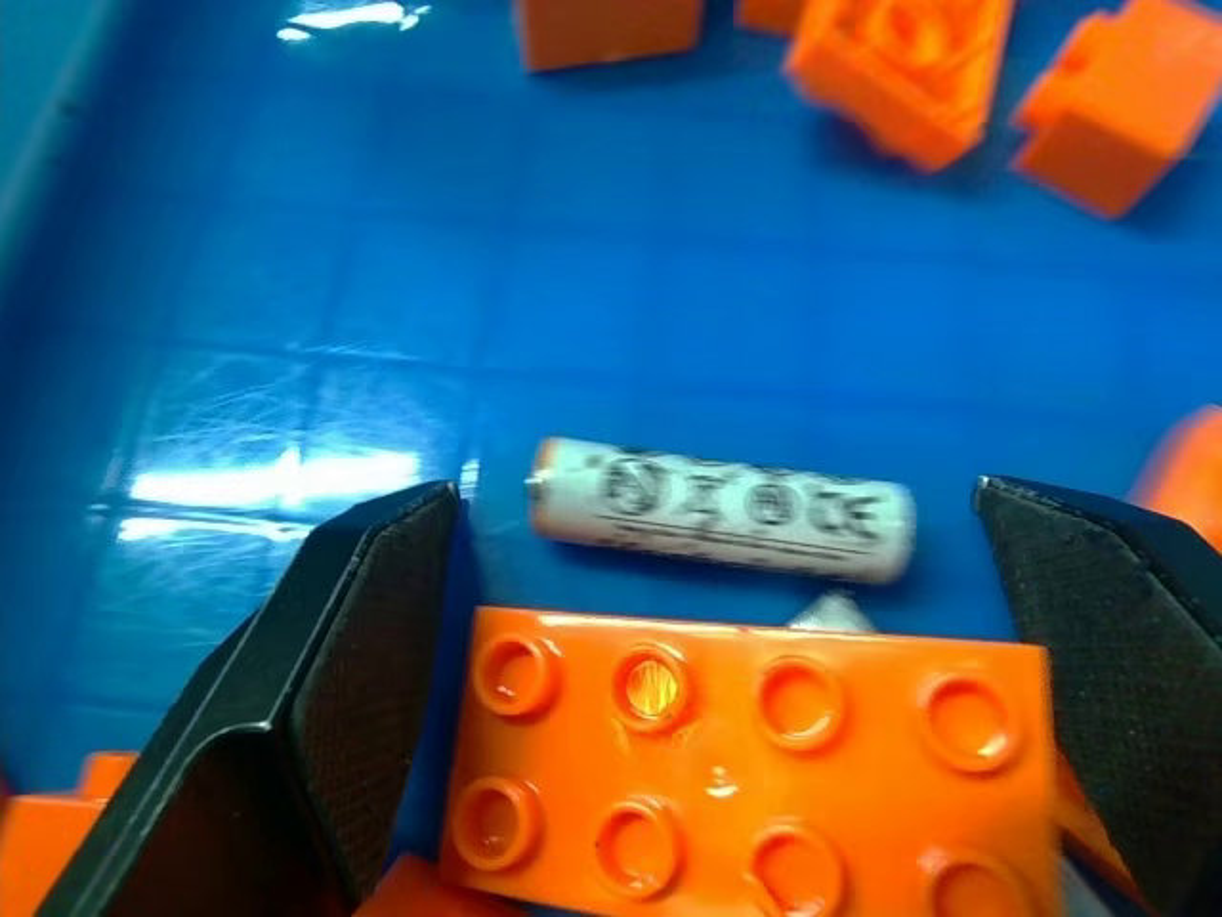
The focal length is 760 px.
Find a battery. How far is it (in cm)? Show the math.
Position in the image: (720, 512)
Edge pixels: (713, 563), (726, 463)
Span in the image = √((726 − 713)² + (563 − 463)²) = 101 px
Real span ≈ 1.3 cm
Depth = focal length × real span ÷ span in the image = 760 × 1.3 ÷ 101 = 9.8 cm
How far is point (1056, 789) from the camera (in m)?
0.084
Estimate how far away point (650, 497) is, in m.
0.095
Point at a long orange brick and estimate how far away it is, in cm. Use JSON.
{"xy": [753, 767], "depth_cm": 7.7}
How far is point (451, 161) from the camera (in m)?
0.125
